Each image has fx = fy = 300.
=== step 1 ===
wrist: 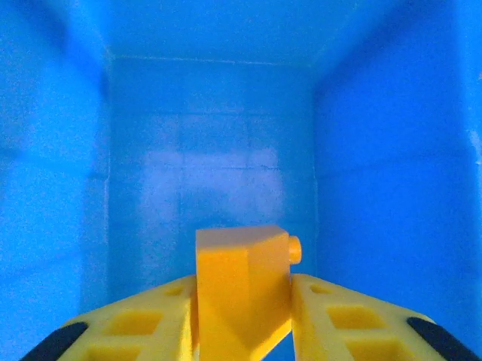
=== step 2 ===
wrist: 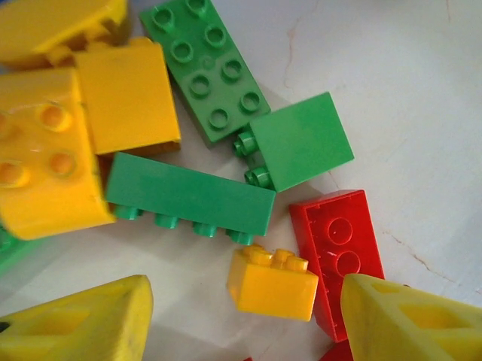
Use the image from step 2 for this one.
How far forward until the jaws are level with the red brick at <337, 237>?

The red brick at <337, 237> is 1.7 inches ahead.

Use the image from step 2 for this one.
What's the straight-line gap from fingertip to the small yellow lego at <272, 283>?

1.1 inches.

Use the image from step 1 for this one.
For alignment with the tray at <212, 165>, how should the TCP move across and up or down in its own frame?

Approximately 0.8 inches left and 0.1 inches up.

